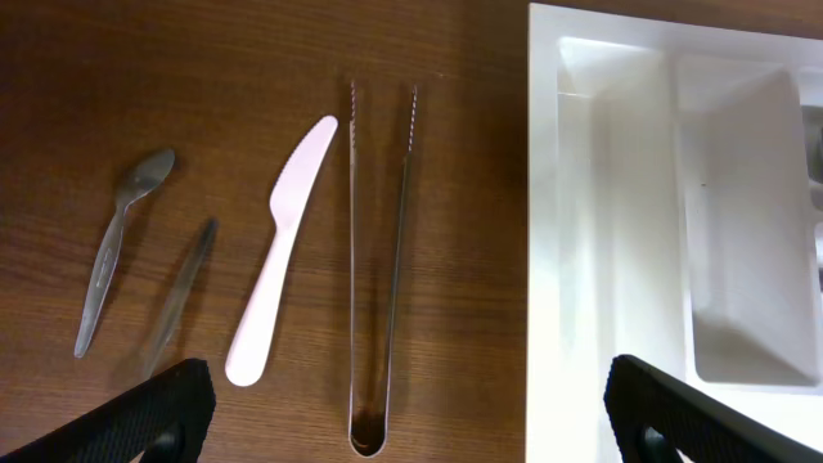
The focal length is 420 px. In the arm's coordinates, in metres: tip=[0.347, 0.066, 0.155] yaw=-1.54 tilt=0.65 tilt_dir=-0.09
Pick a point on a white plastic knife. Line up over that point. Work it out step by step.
White plastic knife: at (247, 359)
Spot straight below the gripper: (385, 337)
Error right in the image: about -0.079 m
Error up in the image: about -0.013 m
Image right, in the arm's axes = (cos(yaw), sin(yaw)) = (cos(-1.54), sin(-1.54)) = (0.031, -1.000)
Image up, in the arm's axes = (-sin(yaw), cos(yaw)) = (1.000, 0.031)
Move = error right * image right + error up * image up = -0.079 * (0.031, -1.000) + (-0.013) * (1.000, 0.031) = (-0.015, 0.079) m
Goal = tip + move = (0.347, 0.066) + (-0.015, 0.079) = (0.332, 0.145) m
Distance to move = sqrt((-0.015)^2 + 0.079^2) = 0.080 m
Lined up before moving (within 0.02 m)? 0.080 >= 0.02, so no
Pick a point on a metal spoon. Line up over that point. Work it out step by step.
Metal spoon: at (144, 179)
Spot straight below the gripper: (385, 337)
Error right in the image: about -0.150 m
Error up in the image: about 0.094 m
Image right, in the arm's axes = (cos(yaw), sin(yaw)) = (cos(-1.54), sin(-1.54)) = (0.031, -1.000)
Image up, in the arm's axes = (-sin(yaw), cos(yaw)) = (1.000, 0.031)
Move = error right * image right + error up * image up = -0.150 * (0.031, -1.000) + 0.094 * (1.000, 0.031) = (0.089, 0.153) m
Goal = tip + move = (0.347, 0.066) + (0.089, 0.153) = (0.436, 0.219) m
Distance to move = sqrt(0.089^2 + 0.153^2) = 0.177 m
Lined up before moving (within 0.02 m)? 0.177 >= 0.02, so no
